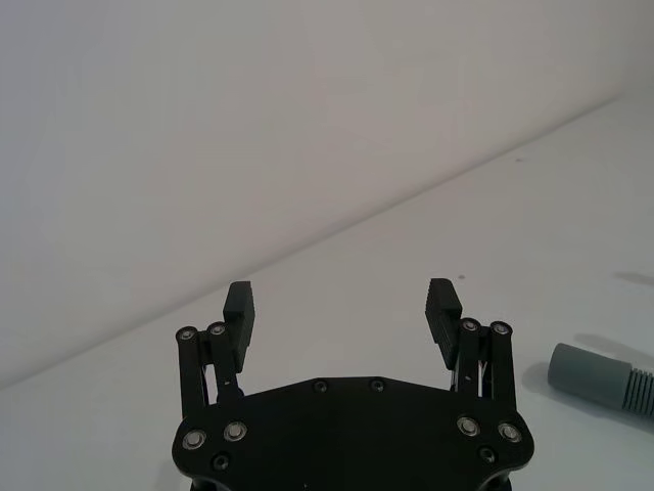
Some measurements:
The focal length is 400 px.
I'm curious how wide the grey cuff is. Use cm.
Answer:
2.5
